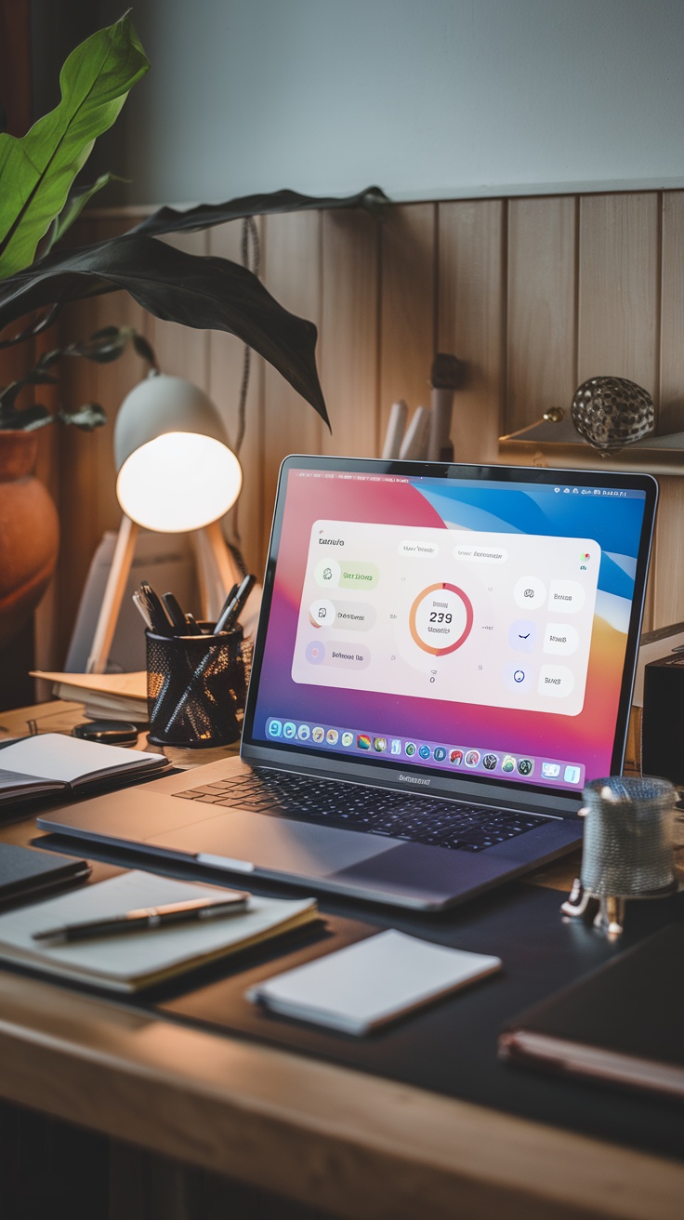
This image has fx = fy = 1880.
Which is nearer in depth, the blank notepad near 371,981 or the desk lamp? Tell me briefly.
The blank notepad, I think.
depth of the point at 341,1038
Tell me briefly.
About 0.92 meters from the camera.
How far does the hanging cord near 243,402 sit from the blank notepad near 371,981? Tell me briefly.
About 0.83 meters.
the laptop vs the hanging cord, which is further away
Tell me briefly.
The hanging cord is deeper.
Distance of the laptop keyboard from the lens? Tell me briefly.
Close to 1.20 meters.
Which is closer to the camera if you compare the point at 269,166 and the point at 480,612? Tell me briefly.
Pretty sure it's the point at 480,612.
